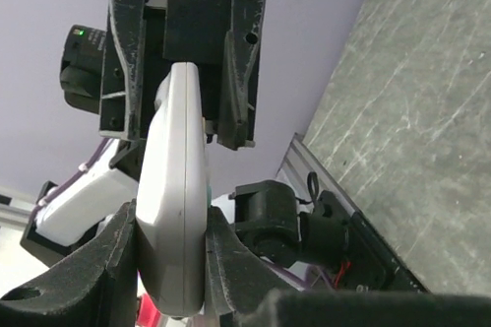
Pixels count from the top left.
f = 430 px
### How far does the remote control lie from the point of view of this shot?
roughly 119 millimeters

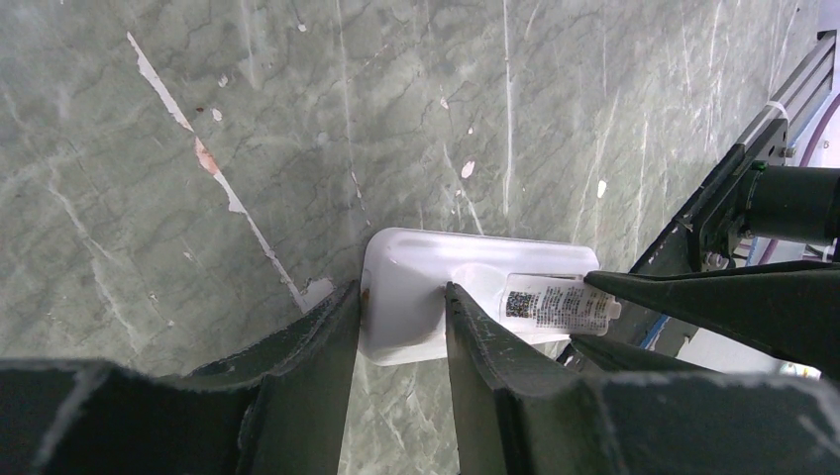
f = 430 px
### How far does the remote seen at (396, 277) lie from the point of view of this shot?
roughly 148 millimeters

